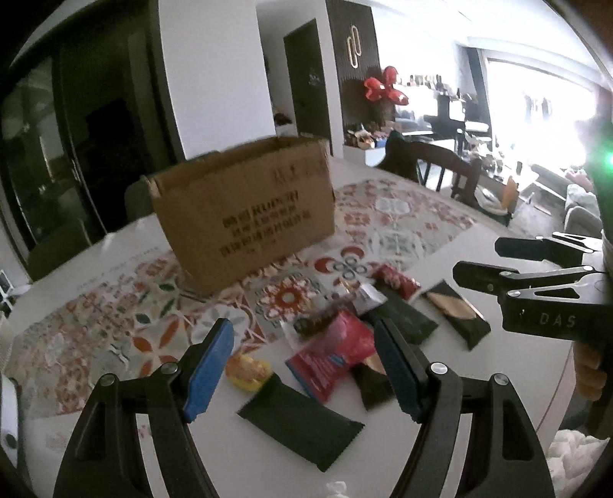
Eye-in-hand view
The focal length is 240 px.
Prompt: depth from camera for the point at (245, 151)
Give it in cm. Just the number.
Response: 36.1

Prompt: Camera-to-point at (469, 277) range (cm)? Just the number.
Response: 12.7

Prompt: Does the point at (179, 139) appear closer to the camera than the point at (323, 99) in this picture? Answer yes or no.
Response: Yes.

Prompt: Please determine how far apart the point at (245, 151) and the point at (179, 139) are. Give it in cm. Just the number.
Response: 109.6

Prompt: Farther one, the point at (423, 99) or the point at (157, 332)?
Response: point at (423, 99)

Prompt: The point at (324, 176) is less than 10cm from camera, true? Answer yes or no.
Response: No.

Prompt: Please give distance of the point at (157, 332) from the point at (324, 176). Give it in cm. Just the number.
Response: 30.6

